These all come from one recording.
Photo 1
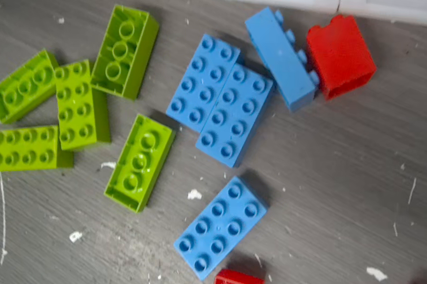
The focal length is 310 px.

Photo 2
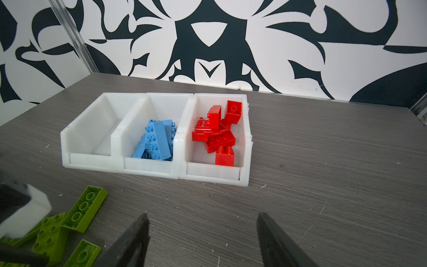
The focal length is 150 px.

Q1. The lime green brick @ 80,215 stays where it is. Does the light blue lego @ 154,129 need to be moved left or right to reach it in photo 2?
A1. left

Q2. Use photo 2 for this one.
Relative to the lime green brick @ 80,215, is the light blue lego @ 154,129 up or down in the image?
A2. up

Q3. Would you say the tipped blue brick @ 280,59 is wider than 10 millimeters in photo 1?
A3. yes

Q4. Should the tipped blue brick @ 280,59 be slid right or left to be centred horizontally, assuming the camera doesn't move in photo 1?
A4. left

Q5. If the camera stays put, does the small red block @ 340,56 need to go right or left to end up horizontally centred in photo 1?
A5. left

